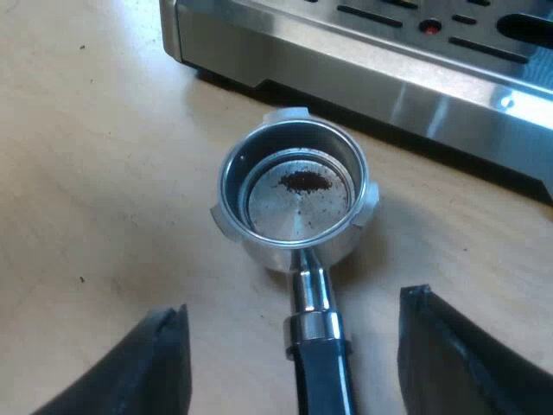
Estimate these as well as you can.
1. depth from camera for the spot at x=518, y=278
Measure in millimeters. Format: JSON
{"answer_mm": 237}
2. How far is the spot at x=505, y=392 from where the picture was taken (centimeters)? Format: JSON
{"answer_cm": 7.4}
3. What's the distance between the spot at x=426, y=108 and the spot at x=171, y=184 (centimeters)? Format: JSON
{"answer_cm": 14.3}
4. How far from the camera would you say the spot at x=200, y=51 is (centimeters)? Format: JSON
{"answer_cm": 31.3}
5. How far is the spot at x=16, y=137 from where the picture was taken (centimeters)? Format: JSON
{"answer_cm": 33.8}
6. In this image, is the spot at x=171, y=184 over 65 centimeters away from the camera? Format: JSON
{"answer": false}
